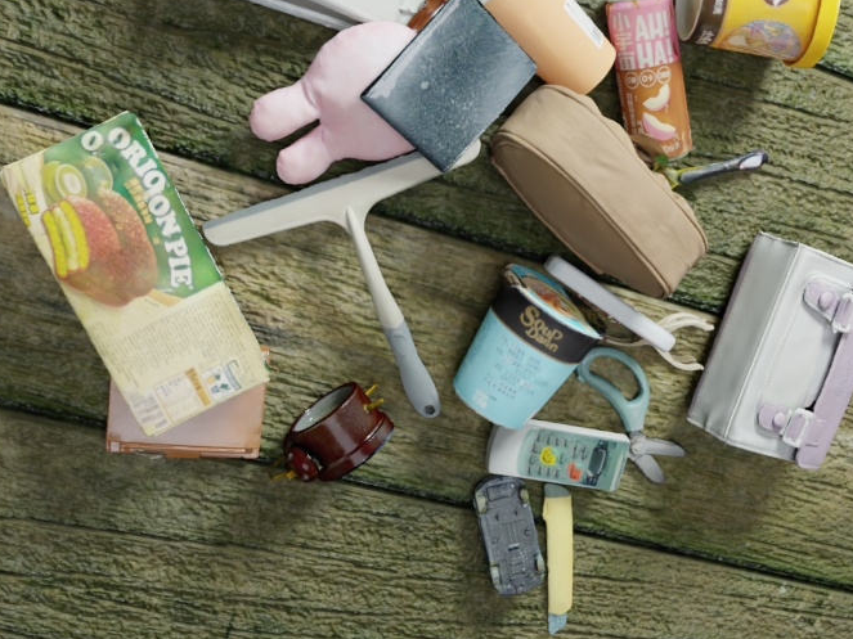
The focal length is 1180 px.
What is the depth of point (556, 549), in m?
1.164
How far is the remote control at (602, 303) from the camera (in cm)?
106.9
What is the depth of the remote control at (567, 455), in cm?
111.7
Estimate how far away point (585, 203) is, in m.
0.953
